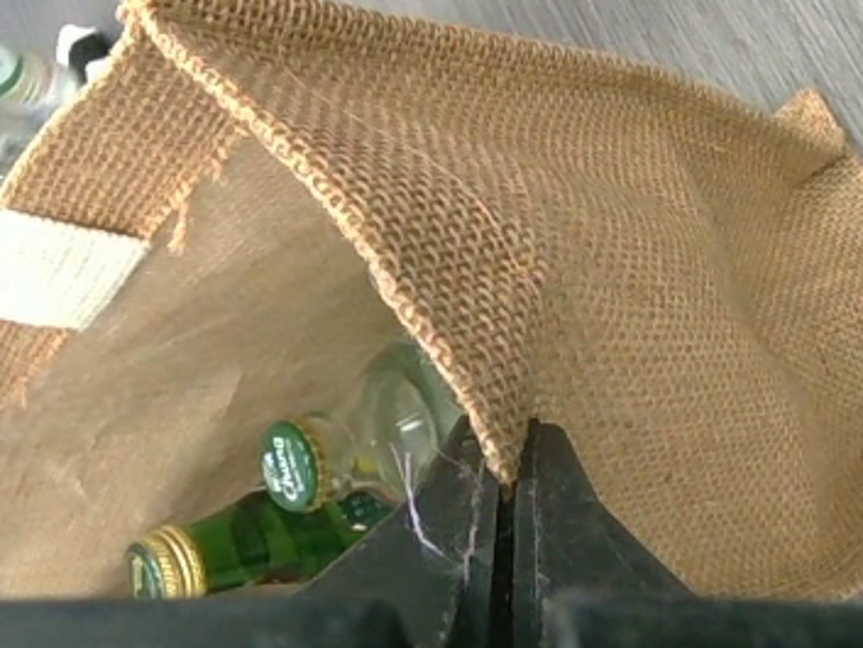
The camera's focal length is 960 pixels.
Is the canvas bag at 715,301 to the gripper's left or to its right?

It's right for the canvas bag at 715,301.

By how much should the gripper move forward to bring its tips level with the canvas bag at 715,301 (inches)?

Roughly 2.1 inches.

